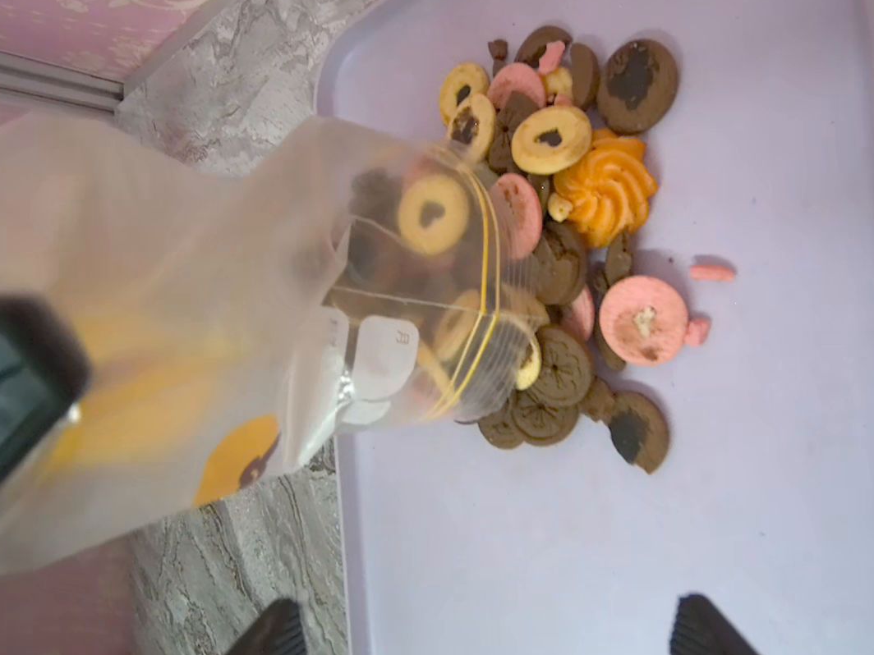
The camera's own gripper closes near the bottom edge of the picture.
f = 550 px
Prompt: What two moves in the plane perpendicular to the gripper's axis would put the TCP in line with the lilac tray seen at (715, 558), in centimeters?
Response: 8.0 centimeters to the right, 6.8 centimeters down.

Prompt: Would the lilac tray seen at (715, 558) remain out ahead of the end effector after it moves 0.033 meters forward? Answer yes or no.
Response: Yes.

